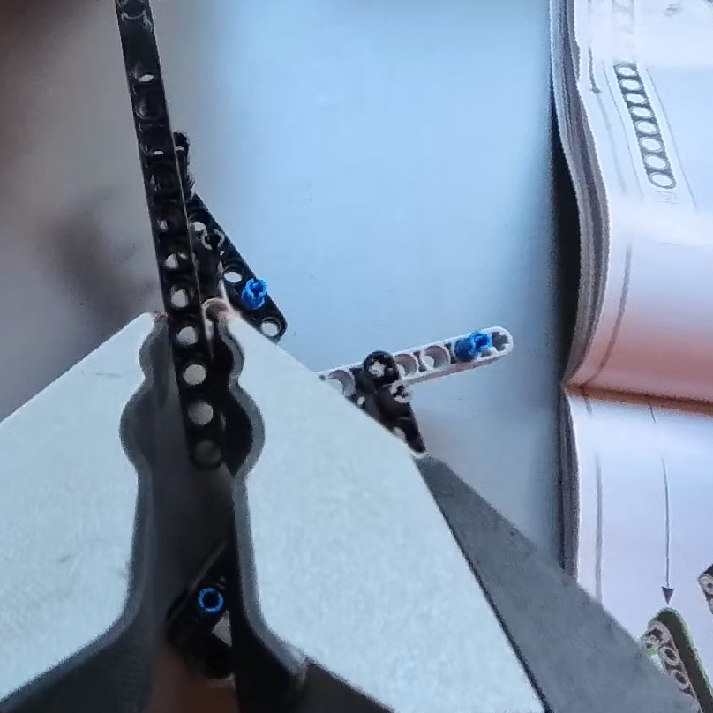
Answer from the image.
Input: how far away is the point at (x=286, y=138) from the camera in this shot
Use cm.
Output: 23.6 centimetres
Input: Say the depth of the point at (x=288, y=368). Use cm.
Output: 11.5 centimetres
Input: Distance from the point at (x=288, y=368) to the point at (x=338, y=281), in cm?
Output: 10.6 centimetres
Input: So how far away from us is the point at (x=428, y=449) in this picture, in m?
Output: 0.202 metres
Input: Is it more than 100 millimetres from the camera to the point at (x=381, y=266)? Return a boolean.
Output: true
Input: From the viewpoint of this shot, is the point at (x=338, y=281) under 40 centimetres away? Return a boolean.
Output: true
